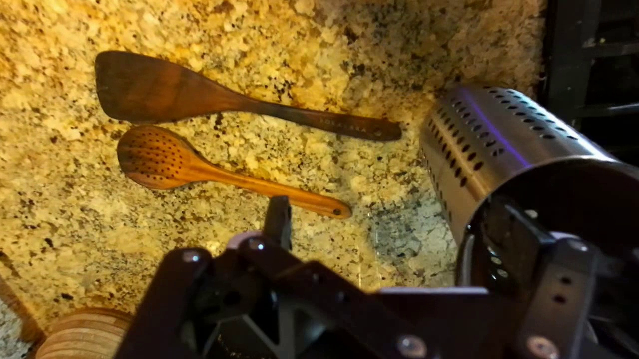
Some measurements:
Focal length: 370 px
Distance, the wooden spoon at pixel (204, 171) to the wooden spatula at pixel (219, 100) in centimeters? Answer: 9.1 cm
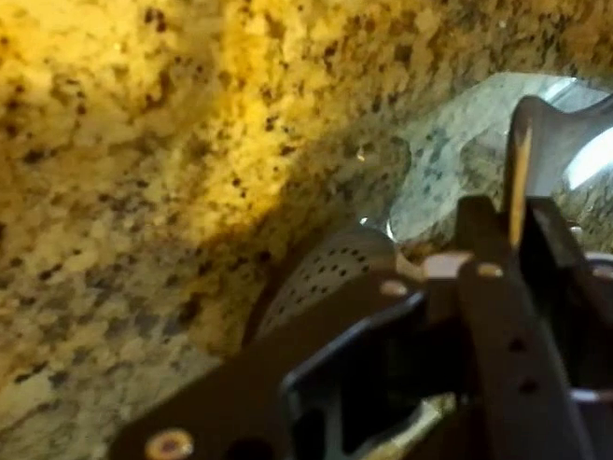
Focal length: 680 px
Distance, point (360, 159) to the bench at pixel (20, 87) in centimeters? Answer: 12.8 cm
